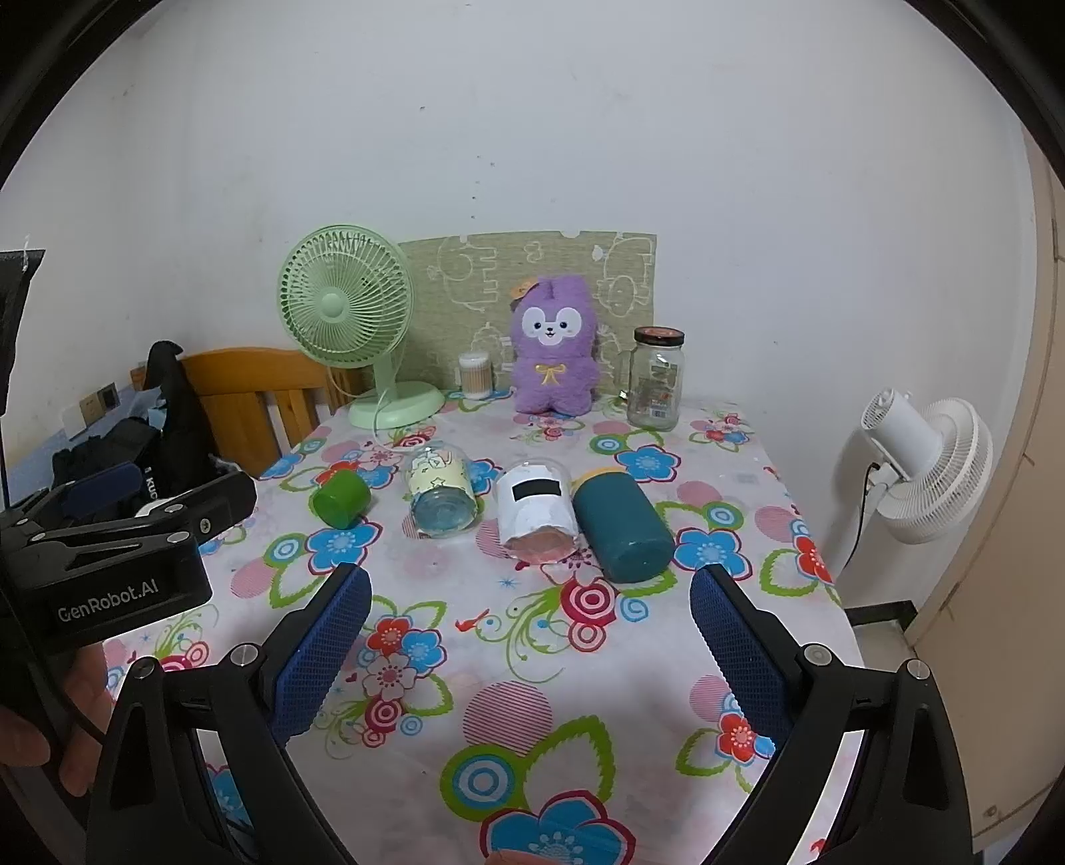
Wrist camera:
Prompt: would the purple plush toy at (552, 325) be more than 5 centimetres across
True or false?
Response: True

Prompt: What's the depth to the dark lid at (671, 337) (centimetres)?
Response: 51.8 centimetres

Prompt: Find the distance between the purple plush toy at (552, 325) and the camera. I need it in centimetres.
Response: 60.3 centimetres

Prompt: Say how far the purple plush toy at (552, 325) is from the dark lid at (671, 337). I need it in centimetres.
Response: 18.2 centimetres

